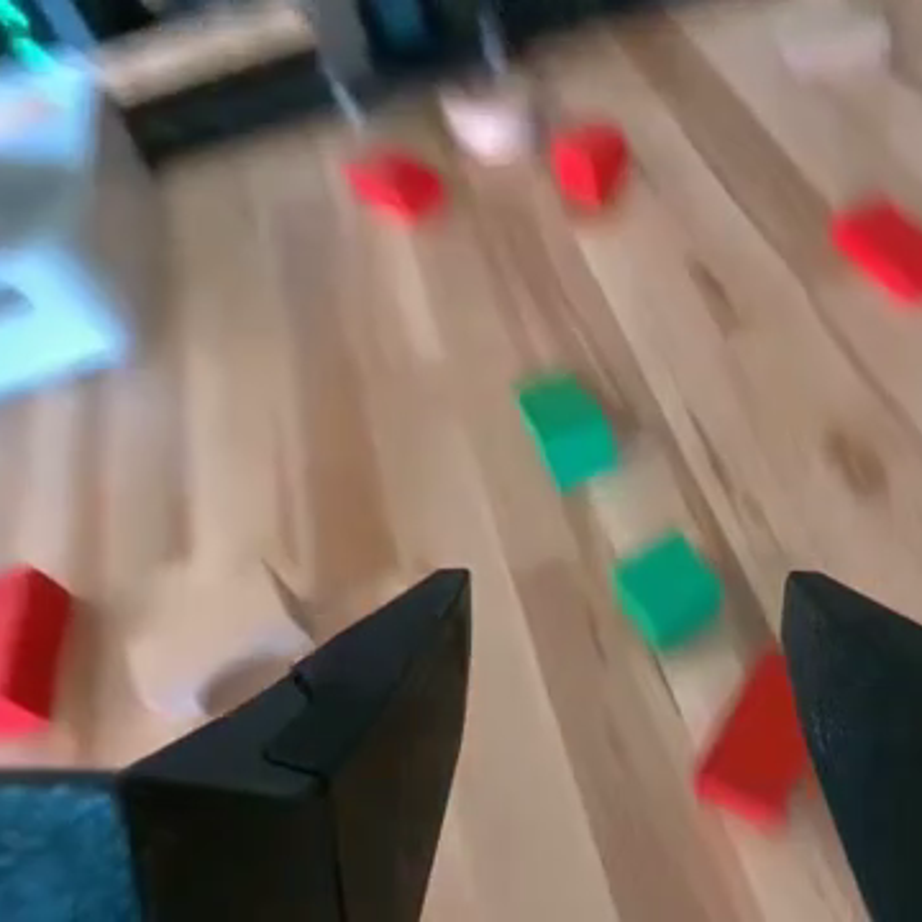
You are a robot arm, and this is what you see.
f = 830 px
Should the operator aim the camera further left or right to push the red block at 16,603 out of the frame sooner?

right

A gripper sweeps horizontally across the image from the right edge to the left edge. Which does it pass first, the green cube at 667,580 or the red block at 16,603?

the green cube

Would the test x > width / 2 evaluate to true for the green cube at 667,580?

yes

